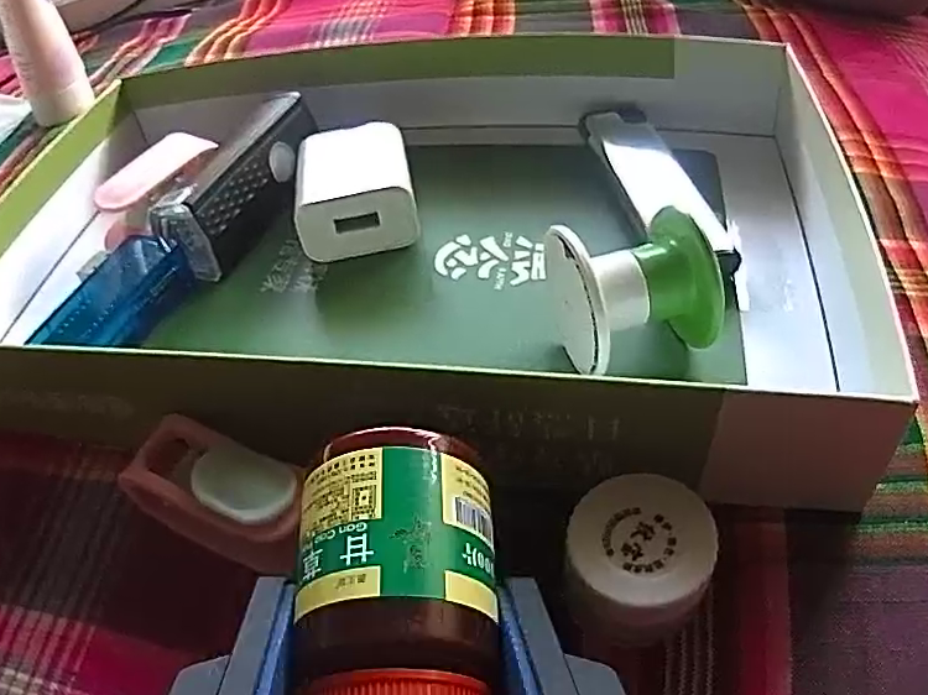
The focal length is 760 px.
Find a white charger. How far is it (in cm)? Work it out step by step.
Pixel: (356, 193)
Opposite edges: (294, 203), (411, 180)
Span in pixels = sqrt((411 - 294)^2 + (203 - 180)^2) = 119 px
Real span ≈ 3.2 cm
Distance from the camera = focal length * real span / span in pixels = 760 * 3.2 / 119 = 20.4 cm
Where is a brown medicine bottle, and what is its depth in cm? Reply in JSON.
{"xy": [400, 558], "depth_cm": 10.5}
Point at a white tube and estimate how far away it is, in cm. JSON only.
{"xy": [29, 1], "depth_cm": 28.8}
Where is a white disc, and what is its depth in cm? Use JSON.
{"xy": [214, 496], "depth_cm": 14.1}
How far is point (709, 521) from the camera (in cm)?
12.3
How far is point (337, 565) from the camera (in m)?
0.107
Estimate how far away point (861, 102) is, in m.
0.234
